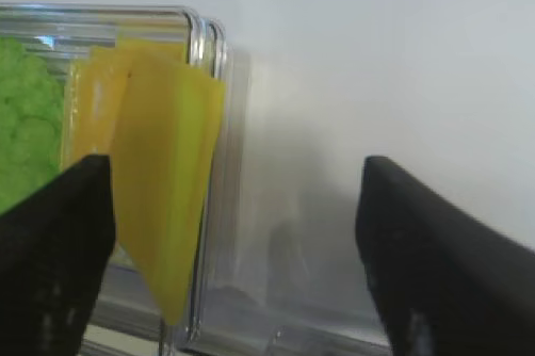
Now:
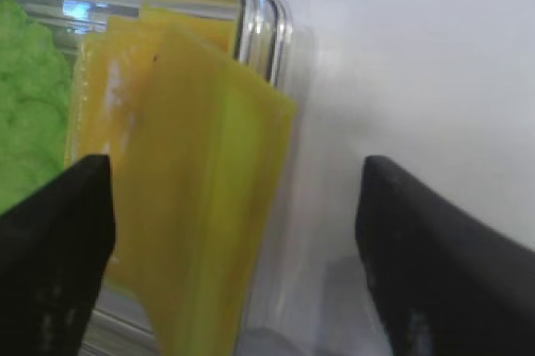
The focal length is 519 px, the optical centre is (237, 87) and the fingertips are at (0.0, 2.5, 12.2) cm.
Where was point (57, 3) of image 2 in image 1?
[48, 40]
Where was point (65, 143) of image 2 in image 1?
[60, 149]
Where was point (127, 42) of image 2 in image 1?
[107, 63]
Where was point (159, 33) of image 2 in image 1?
[131, 55]
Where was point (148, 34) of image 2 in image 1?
[123, 56]
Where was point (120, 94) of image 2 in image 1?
[104, 105]
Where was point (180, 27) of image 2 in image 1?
[147, 50]
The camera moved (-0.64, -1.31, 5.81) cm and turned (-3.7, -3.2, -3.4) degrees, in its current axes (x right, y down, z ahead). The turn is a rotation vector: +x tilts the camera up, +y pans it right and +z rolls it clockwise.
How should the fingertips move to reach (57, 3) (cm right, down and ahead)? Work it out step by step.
Match in image 1: (48, 40)
Lens distortion: small
Corrected for the turn = (48, 40) rotated by (3.7, 3.2, 3.4) degrees = (83, -3)
Shift in x = 83 − 57 = 26 px
Pixels from centre = 83 − 237 = -154 px
Depth = (focal length × move right − pixels from centre × move ahead) / shift = (519 × (-0.64) − (-154) × 5.81) / 26 = (-332.16 − (-894.74)) / 26 = 562.58 / 26 = 21.6 cm
Right of the camera = (x − centre x) × depth / focal length = (57 − 237) × 21.6 / 519 = -7.5 cm
Down from the camera = (y − centre y) × depth / focal length = (3 − 87) × 21.6 / 519 = -3.5 cm
Offset = (right, down, depth) − fingertips = (-7.5, -3.5, 21.6) − (0.0, 2.5, 12.2) = (-7.5, -6.0, 9.4) cm
Between the fingers? no
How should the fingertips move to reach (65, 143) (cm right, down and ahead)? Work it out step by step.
Match in image 1: (60, 149)
Lens distortion: small
Corrected for the turn = (60, 149) rotated by (3.7, 3.2, 3.4) degrees = (90, 105)
Shift in y = 105 − 143 = -38 px
Pixels from centre = 105 − 87 = 18 px
Depth = (focal length × move down − pixels from centre × move ahead) / shift = (519 × (-1.31) − 18 × 5.81) / (-38) = (-679.89 − 104.58) / (-38) = -784.47 / (-38) = 20.6 cm
Right of the camera = (x − centre x) × depth / focal length = (65 − 237) × 20.6 / 519 = -6.8 cm
Down from the camera = (y − centre y) × depth / focal length = (143 − 87) × 20.6 / 519 = 2.2 cm
Offset = (right, down, depth) − fingertips = (-6.8, 2.2, 20.6) − (0.0, 2.5, 12.2) = (-6.8, -0.3, 8.4) cm
Between the fingers? no
